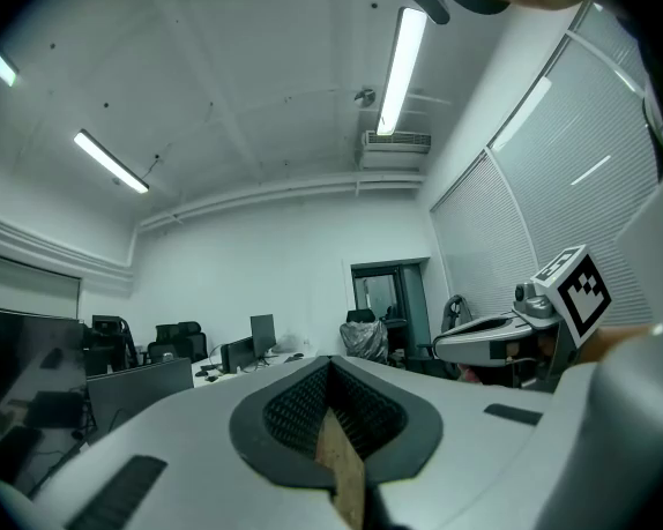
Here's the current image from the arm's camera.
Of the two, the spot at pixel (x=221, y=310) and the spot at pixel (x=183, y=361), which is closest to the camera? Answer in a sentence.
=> The nearer one is the spot at pixel (x=183, y=361).
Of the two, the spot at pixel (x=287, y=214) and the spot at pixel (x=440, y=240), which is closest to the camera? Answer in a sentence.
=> The nearer one is the spot at pixel (x=440, y=240).
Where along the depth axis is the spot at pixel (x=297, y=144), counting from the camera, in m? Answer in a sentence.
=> The spot at pixel (x=297, y=144) sits about 2.24 m away.
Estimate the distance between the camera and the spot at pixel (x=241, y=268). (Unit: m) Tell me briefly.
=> Depth: 2.39 m.
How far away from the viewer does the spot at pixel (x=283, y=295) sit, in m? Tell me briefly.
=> Depth: 2.28 m.
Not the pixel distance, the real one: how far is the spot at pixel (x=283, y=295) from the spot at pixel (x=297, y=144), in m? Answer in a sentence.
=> I get 2.18 m.
